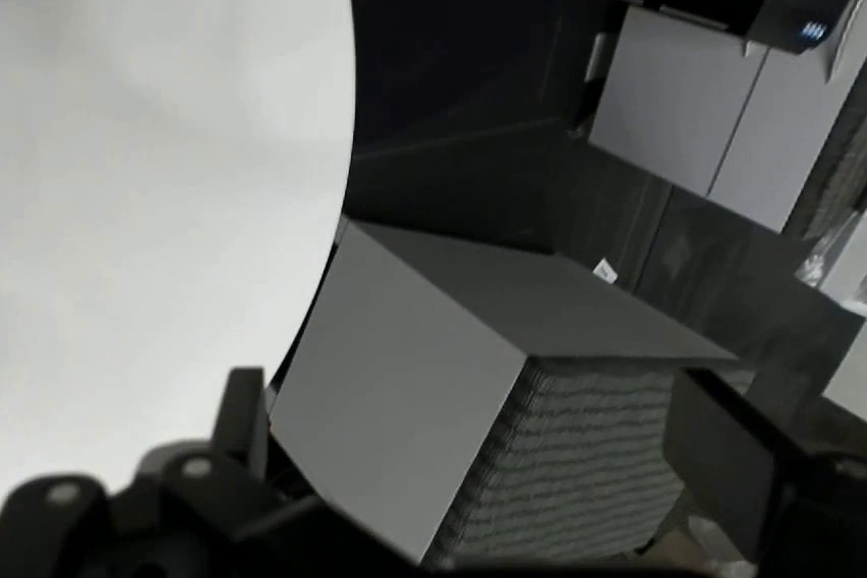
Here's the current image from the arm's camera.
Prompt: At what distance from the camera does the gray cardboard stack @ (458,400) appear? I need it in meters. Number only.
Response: 1.193

